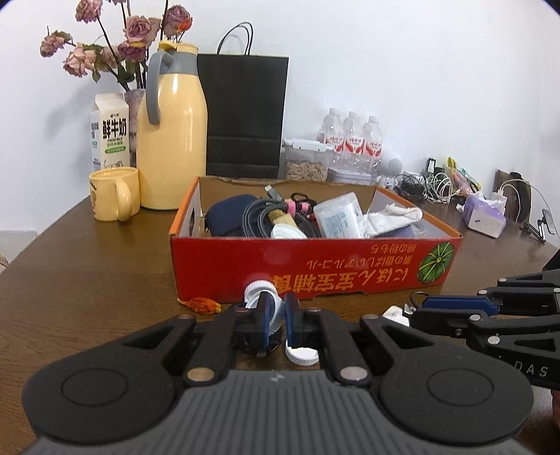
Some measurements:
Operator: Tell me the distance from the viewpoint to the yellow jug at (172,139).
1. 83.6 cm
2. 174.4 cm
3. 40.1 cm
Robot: 3
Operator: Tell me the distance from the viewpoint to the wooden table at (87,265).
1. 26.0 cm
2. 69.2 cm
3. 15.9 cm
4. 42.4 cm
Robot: 1
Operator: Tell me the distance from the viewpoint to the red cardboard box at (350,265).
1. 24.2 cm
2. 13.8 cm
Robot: 1
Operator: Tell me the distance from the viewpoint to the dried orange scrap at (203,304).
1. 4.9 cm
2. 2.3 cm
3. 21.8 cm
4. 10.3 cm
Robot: 3
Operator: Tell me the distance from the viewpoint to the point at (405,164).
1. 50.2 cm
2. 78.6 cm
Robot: 2
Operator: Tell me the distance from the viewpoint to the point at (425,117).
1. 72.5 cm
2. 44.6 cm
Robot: 1
